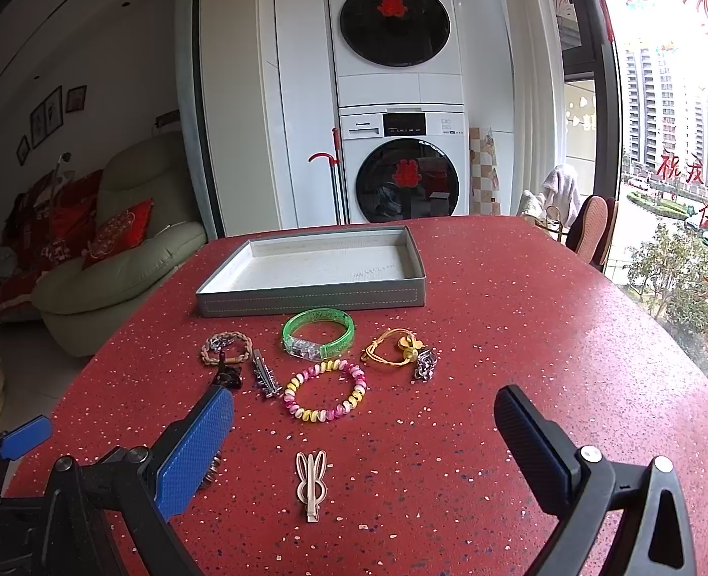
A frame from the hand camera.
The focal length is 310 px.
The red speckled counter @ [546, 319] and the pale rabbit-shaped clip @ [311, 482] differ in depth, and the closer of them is the pale rabbit-shaped clip.
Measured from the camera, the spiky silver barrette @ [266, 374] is 26.7 cm away.
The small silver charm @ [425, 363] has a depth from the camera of 26.0 cm.
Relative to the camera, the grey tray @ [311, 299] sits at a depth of 35.7 cm.
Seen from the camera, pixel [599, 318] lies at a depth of 28.6 cm.
